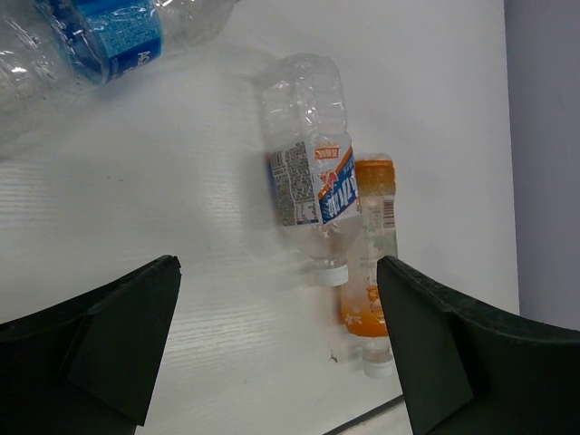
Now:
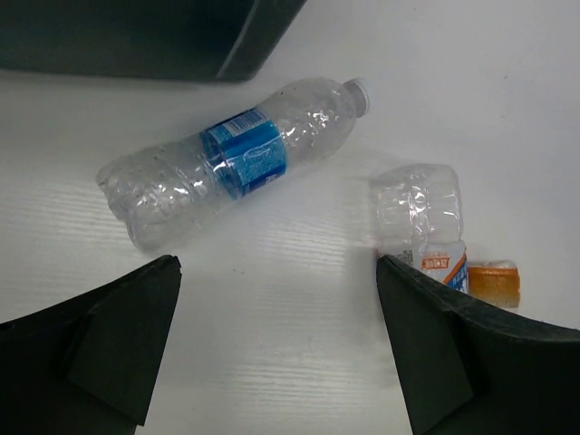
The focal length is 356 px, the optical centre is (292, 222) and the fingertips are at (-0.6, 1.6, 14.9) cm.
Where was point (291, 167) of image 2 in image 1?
[167, 48]
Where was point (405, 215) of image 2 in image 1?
[294, 108]
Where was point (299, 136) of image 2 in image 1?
[175, 7]
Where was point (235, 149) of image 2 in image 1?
[93, 6]
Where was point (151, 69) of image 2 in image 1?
out of view
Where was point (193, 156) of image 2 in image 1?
[30, 5]
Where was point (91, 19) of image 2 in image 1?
out of view
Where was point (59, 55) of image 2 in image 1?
out of view
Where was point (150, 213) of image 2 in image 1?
out of view
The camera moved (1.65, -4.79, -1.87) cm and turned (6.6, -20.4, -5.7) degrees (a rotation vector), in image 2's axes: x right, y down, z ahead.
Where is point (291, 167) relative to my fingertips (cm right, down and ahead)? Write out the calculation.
In image 1: (167, 48)
Lens distortion: small
With the camera's turn undone = (167, 48) rotated by (-6.6, 20.4, 5.7) degrees = (315, 99)
Disparity in y = 99 − 167 = -68 px
Pixels from centre = 99 − 222 = -123 px
Depth = (focal length × move down − pixels from centre × move ahead) ÷ disparity = (356 × (-4.79) − (-123) × (-1.87)) ÷ (-68) = (-1705.24 − 230.01) ÷ (-68) = -1935.25 ÷ (-68) = 28.5 cm
Right of the camera = (x − centre x) × depth ÷ focal length = (291 − 292) × 28.5 ÷ 356 = -0.1 cm
Down from the camera = (y − centre y) × depth ÷ focal length = (167 − 222) × 28.5 ÷ 356 = -4.4 cm
Offset = (right, down, depth) − fingertips = (-0.1, -4.4, 28.5) − (-0.6, 1.6, 14.9) = (0.5, -6.0, 13.6) cm
Between the fingers? no
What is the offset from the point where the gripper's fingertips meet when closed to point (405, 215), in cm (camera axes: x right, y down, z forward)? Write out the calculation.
In image 1: (294, 108)
Lens distortion: small
With the camera's turn undone = (294, 108) rotated by (-6.6, 20.4, 5.7) degrees = (435, 153)
Disparity in y = 153 − 215 = -62 px
Pixels from centre = 153 − 222 = -69 px
Depth = (focal length × move down − pixels from centre × move ahead) ÷ disparity = (356 × (-4.79) − (-69) × (-1.87)) ÷ (-62) = (-1705.24 − 129.03) ÷ (-62) = -1834.27 ÷ (-62) = 29.6 cm
Right of the camera = (x − centre x) × depth ÷ focal length = (405 − 292) × 29.6 ÷ 356 = 9.4 cm
Down from the camera = (y − centre y) × depth ÷ focal length = (215 − 222) × 29.6 ÷ 356 = -0.6 cm
Offset = (right, down, depth) − fingertips = (9.4, -0.6, 29.6) − (-0.6, 1.6, 14.9) = (10.0, -2.2, 14.7) cm
Between the fingers? no
